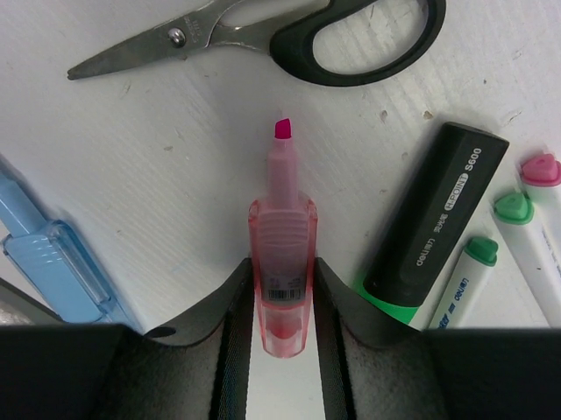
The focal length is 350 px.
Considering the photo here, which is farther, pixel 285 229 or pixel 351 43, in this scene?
pixel 285 229

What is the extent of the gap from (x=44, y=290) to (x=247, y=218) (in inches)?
3.56

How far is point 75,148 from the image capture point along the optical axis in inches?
4.85

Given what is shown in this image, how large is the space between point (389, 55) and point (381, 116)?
0.77 inches

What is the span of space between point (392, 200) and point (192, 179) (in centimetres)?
7.7

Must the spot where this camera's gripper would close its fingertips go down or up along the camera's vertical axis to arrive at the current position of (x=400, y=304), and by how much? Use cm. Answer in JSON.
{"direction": "down", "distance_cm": 1.9}

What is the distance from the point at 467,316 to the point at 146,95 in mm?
168

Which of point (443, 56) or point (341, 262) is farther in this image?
point (341, 262)

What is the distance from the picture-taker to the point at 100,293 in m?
0.149

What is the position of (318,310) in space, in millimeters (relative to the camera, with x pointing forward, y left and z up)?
(94, -8, -26)

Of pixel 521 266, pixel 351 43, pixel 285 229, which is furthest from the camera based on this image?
pixel 521 266

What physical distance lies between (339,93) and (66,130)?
9.6 centimetres

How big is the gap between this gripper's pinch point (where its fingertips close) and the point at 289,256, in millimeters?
19

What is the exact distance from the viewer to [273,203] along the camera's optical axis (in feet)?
0.408

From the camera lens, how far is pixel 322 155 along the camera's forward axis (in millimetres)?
125

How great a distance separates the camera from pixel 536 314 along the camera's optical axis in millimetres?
167

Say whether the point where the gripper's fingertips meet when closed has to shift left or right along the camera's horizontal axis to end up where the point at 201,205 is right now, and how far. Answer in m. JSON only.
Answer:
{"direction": "left", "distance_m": 0.032}

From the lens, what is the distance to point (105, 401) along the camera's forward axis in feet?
0.100

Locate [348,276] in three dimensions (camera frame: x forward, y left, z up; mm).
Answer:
(154, -27, -28)

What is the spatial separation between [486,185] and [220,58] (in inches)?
3.94

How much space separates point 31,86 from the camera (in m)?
0.112

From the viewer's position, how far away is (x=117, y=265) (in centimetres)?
15.0

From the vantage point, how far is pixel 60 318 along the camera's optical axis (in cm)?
16.7

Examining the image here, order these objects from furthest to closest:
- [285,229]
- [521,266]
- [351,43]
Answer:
1. [521,266]
2. [285,229]
3. [351,43]

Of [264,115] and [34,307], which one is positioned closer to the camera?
[264,115]

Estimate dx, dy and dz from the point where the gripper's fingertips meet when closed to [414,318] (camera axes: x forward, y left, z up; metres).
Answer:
(0.019, -0.063, -0.033)

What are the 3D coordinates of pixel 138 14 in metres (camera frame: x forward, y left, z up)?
(0.102, 0.045, 0.060)
